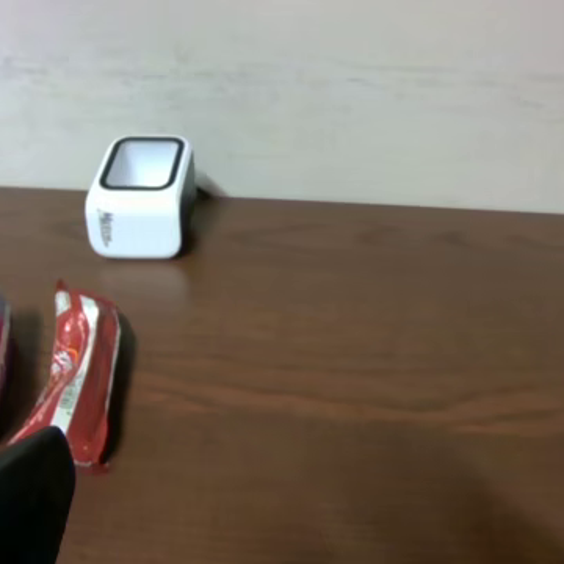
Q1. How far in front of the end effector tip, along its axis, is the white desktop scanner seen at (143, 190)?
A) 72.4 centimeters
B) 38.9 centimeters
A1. B

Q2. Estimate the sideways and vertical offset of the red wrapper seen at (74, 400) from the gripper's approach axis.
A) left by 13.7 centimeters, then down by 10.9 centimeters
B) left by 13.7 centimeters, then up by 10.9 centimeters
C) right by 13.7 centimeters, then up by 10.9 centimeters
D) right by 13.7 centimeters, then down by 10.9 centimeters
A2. A

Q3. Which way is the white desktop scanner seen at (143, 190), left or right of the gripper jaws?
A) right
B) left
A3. B

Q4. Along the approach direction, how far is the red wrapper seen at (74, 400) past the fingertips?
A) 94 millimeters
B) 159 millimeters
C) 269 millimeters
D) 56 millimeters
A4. B

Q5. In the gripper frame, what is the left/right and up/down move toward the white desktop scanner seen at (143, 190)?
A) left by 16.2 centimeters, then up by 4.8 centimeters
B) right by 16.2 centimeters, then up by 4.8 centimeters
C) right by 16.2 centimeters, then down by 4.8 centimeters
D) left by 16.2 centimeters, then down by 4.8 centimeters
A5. D

